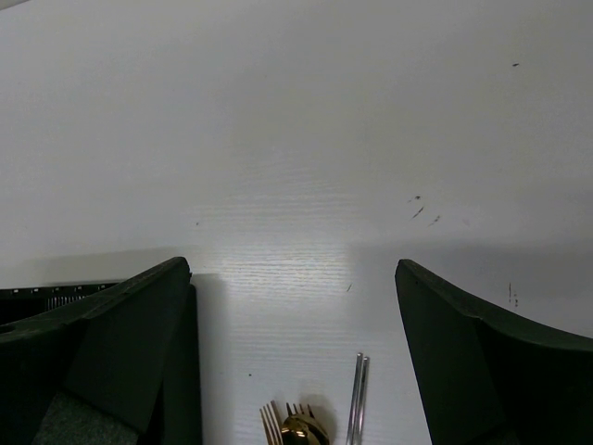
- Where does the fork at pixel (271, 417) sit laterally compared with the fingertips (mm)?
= left: 22
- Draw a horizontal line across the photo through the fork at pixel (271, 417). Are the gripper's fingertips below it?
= no
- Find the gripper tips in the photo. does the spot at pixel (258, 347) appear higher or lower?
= lower
